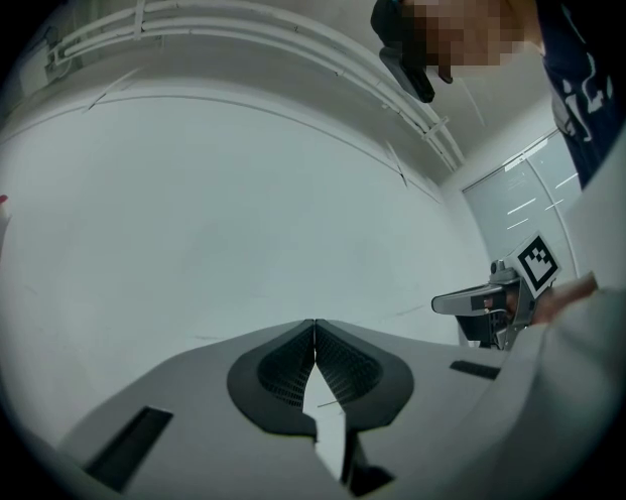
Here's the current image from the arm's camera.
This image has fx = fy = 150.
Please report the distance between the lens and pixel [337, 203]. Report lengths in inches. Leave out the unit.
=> 25.4
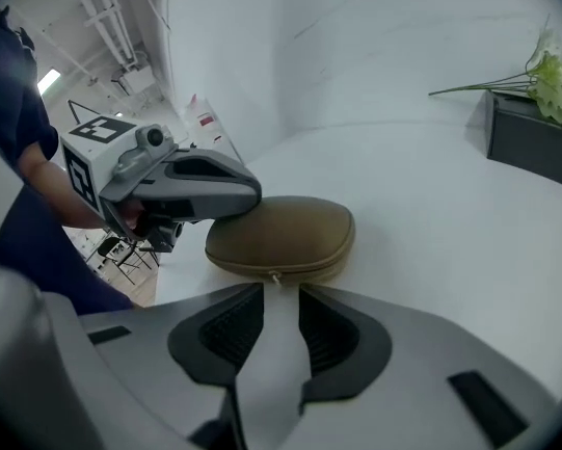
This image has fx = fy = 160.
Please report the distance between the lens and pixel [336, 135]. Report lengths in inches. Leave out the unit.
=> 15.0
